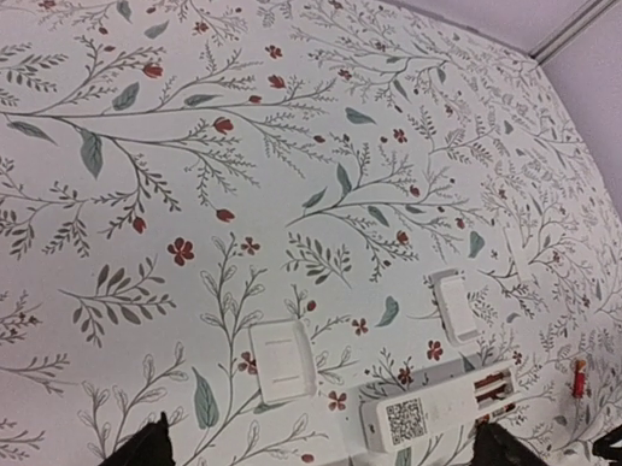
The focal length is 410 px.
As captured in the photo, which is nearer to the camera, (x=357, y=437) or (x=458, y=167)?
(x=357, y=437)

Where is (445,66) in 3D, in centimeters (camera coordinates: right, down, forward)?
(17.2, -21.5, 48.2)

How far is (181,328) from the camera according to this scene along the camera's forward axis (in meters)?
0.225

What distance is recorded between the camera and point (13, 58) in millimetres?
237

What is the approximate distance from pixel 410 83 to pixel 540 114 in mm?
297

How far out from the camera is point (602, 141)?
648 mm

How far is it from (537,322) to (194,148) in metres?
0.353

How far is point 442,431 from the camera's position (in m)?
0.245

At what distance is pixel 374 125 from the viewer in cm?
36.7

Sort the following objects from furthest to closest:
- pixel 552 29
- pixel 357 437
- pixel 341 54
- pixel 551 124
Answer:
pixel 552 29
pixel 551 124
pixel 341 54
pixel 357 437

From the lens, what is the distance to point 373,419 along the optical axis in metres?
0.236

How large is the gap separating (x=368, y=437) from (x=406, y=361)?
6.3 centimetres

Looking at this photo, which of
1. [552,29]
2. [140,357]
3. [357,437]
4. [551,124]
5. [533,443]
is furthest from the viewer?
[552,29]

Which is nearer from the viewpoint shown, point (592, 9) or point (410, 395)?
point (410, 395)

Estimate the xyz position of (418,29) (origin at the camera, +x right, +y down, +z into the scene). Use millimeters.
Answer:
(144, -276, 497)

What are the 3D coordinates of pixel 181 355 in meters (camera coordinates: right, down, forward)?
(-0.074, 0.069, 0.219)

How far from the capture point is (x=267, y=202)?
284 millimetres

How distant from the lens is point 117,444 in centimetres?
18.2

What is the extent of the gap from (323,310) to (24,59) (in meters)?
0.291

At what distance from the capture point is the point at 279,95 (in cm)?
33.1

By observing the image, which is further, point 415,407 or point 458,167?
point 458,167

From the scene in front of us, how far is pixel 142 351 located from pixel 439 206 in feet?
0.902

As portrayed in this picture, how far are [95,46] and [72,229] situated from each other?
0.157m
